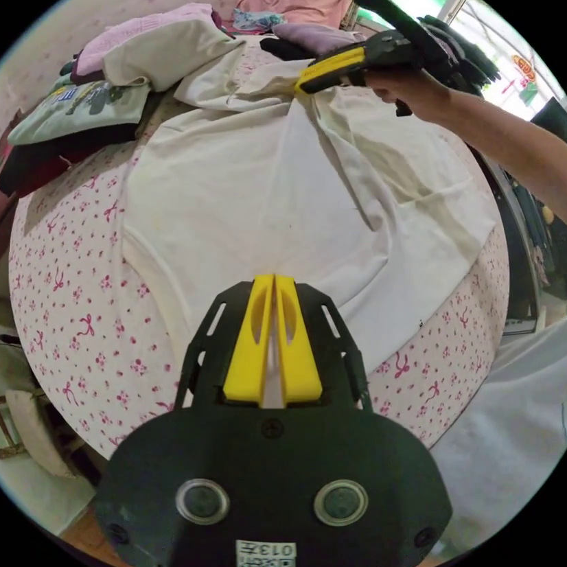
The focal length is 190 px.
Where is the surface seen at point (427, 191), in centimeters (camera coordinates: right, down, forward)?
(24.0, -14.7, 24.5)

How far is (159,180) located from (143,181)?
0.92 inches

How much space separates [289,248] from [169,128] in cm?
23.0

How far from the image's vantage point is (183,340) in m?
0.15

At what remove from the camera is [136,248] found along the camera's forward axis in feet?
0.52

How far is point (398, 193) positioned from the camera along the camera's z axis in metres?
0.23

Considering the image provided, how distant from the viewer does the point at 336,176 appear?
212mm

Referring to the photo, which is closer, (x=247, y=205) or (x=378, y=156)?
(x=247, y=205)

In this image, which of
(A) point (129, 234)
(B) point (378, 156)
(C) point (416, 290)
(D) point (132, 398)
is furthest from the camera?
(B) point (378, 156)

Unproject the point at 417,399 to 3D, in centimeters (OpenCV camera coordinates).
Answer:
(16.6, 14.4, 18.0)

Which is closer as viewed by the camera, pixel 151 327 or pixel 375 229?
pixel 151 327

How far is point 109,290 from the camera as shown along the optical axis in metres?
0.15

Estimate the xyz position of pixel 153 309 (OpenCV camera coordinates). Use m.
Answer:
(-0.120, 0.025, 0.153)

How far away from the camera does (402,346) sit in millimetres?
188

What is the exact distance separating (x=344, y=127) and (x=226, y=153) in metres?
0.20

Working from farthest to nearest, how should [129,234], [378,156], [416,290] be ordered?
[378,156] > [416,290] > [129,234]

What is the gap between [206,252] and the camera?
0.17 meters

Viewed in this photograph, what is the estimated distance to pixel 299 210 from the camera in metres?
0.19

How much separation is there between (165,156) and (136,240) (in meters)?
0.12

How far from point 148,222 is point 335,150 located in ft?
0.83

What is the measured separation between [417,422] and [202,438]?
0.900ft

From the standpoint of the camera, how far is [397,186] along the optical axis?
0.23m

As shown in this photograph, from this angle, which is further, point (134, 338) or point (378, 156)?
point (378, 156)
